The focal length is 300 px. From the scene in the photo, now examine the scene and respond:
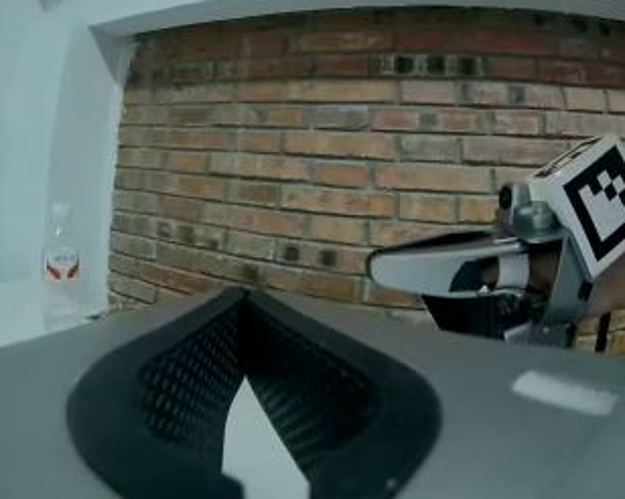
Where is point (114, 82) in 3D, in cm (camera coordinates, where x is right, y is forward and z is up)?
(-52.3, 61.4, 42.2)

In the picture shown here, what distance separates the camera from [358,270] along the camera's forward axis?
0.66 metres

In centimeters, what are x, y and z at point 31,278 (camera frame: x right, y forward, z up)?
(-64.6, 56.6, -12.2)

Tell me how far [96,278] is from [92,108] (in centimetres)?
46.6

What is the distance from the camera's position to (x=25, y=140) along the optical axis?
19.90 inches

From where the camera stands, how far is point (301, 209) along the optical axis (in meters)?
0.65

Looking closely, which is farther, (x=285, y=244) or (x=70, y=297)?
(x=285, y=244)

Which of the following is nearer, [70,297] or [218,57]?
[70,297]

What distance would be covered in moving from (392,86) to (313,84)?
0.545ft

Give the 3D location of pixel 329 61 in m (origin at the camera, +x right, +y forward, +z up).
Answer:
(0.051, 0.571, 0.388)

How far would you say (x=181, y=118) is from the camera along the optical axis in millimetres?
640

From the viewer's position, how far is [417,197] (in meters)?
0.61

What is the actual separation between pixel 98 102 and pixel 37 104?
0.512ft

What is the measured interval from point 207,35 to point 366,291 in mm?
697

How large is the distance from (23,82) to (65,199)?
32.5 cm

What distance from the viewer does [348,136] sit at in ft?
1.97

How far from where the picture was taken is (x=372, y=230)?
0.64 m

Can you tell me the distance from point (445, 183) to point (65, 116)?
0.85m

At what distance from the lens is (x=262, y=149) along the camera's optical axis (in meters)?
0.63

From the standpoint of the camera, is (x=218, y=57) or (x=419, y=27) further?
(x=218, y=57)

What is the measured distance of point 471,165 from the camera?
0.58 meters
